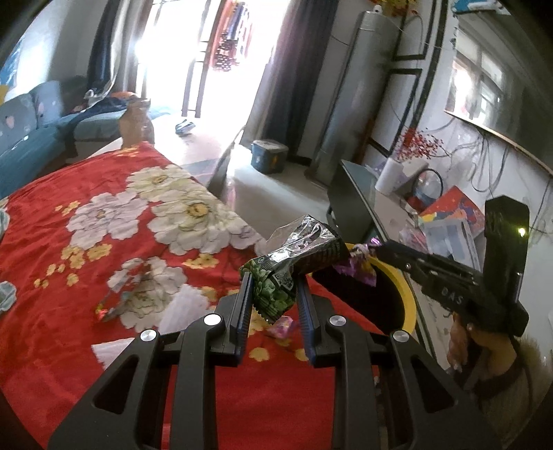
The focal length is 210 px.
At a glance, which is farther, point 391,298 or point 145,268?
point 391,298

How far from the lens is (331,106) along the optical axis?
1663 millimetres

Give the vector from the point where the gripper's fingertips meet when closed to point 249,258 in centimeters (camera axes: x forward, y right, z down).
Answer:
(17.8, -3.7, 1.0)

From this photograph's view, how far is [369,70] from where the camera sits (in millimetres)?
1307

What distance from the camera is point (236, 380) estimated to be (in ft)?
0.560

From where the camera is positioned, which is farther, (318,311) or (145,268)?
(145,268)

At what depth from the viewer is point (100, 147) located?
3.898 ft

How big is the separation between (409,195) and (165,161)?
121.0 cm

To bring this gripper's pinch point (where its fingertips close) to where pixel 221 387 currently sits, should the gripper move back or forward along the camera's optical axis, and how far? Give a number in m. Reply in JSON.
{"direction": "forward", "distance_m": 0.030}

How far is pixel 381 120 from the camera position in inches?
61.40

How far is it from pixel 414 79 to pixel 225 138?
147.7 centimetres

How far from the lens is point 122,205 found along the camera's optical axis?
0.318 meters

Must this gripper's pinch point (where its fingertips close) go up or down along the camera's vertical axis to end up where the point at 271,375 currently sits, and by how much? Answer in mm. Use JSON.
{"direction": "down", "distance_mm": 119}

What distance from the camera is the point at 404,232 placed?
2.457ft

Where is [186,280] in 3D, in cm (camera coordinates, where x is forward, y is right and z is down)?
(25.0, -11.3, 6.8)

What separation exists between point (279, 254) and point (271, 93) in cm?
202.6

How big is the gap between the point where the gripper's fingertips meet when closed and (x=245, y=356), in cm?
12.4

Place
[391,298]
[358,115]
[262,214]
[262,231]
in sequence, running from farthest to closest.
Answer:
[358,115], [262,214], [262,231], [391,298]

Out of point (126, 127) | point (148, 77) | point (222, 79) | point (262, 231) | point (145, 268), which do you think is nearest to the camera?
point (145, 268)

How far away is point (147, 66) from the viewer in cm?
165.6

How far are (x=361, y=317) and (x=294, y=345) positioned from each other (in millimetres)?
112

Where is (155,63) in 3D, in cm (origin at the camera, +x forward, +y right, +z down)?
(167.4, -144.7, -196.8)

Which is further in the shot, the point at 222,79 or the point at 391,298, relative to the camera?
the point at 222,79

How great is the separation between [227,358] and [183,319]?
0.481 ft

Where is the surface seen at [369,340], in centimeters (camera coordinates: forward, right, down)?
(6.3, 3.4, 4.1)

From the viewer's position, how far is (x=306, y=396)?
0.168m

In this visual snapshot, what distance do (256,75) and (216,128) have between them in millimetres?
1564
